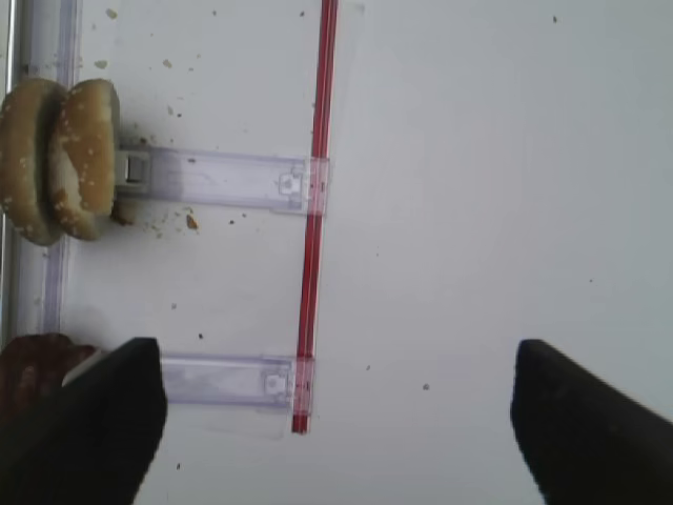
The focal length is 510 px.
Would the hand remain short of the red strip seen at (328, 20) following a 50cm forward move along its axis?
no
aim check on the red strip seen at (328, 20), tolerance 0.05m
no
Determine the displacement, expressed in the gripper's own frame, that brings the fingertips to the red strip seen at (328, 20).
left by 0.5cm, up by 8.1cm, forward by 27.0cm
